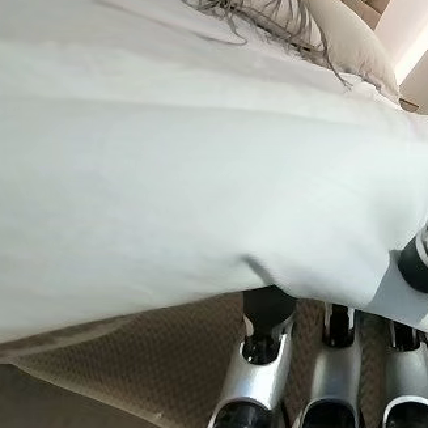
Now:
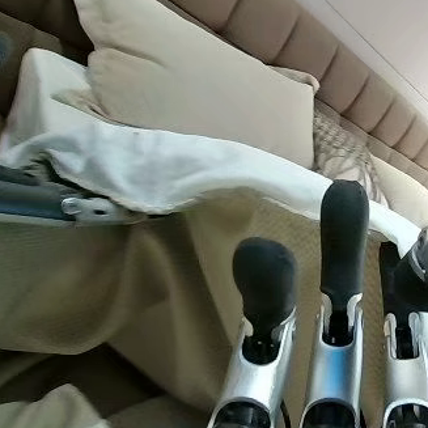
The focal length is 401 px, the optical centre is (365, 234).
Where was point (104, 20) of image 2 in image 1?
out of view
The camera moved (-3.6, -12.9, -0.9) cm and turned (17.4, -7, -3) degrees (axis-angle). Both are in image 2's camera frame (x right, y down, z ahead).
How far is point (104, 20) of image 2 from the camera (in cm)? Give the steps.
Match in image 1: out of view, so can't triangulate
Depth ≈ 85.5 cm
